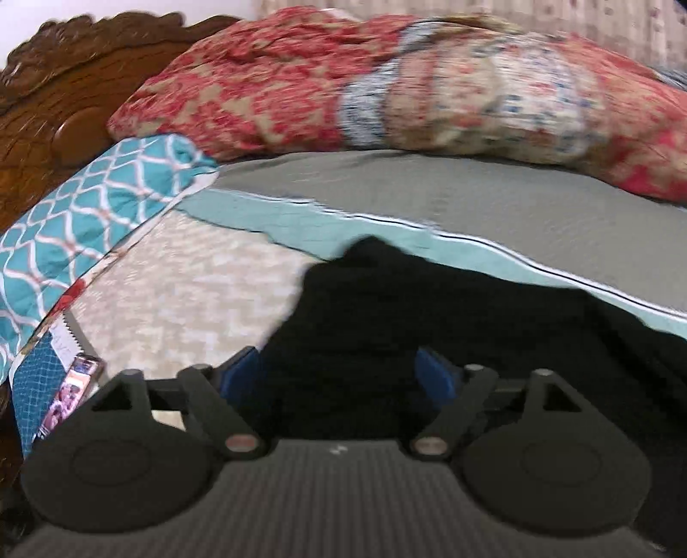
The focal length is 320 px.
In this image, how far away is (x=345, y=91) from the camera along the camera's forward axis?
538mm

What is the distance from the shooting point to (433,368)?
0.105 metres

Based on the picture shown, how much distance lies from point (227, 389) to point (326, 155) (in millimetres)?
529

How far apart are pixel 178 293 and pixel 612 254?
531 millimetres

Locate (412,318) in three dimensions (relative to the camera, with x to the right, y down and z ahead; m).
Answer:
(0.061, 0.032, 0.250)

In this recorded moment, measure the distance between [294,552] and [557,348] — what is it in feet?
0.770

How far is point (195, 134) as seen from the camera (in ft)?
2.134

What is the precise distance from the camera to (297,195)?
0.489 meters

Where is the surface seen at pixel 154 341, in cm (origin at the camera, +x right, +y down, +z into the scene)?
(-20.1, 7.0, 31.6)

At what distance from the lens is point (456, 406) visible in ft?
0.232

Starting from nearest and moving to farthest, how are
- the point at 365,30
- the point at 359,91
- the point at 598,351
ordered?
the point at 598,351
the point at 359,91
the point at 365,30

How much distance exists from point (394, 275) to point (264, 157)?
1.617 feet

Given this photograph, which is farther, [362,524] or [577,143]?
[577,143]

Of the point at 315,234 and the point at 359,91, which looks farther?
the point at 359,91

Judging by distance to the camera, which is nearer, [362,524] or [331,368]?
[362,524]

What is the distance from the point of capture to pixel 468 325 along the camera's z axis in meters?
0.228

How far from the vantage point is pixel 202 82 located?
705 millimetres

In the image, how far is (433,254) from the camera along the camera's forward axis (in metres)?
0.335

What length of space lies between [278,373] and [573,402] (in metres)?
0.204

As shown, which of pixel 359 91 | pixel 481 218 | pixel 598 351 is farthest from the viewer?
pixel 359 91

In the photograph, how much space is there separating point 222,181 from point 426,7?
0.910 metres

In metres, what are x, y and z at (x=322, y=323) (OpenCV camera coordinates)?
(-0.010, 0.037, 0.263)

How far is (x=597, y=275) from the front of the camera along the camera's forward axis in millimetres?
264
